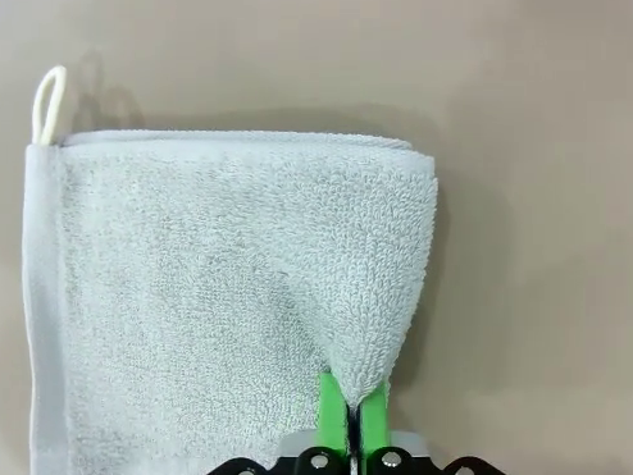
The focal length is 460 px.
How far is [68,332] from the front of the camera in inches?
6.60

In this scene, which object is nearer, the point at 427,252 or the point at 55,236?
the point at 427,252

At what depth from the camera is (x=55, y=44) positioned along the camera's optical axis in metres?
0.192

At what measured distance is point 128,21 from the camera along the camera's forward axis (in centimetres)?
17.8

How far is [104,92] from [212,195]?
8.7 cm

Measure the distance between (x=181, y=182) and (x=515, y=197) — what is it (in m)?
0.110

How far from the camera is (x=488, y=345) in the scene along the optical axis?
14.8 cm

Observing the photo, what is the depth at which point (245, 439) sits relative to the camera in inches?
6.20

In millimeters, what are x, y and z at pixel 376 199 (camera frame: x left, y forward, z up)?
(-16, 128, 11)

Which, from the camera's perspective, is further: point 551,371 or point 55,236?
point 55,236

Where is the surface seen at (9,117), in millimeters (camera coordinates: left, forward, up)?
(166, 207, 68)

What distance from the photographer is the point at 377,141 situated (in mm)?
133

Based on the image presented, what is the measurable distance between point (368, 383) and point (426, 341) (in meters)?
0.036

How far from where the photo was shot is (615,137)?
12.8 centimetres

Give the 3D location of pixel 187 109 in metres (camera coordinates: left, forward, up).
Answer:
(0.050, 0.173, 0.050)

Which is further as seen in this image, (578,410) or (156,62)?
(156,62)

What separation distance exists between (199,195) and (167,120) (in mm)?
48

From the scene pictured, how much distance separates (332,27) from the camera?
0.500ft

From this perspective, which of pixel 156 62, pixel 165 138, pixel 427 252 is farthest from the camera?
pixel 156 62

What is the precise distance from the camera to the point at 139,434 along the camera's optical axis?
0.166 m

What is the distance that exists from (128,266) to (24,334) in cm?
12.1

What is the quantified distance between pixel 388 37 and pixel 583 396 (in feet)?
0.469

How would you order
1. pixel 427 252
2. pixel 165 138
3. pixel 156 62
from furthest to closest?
pixel 156 62 → pixel 165 138 → pixel 427 252
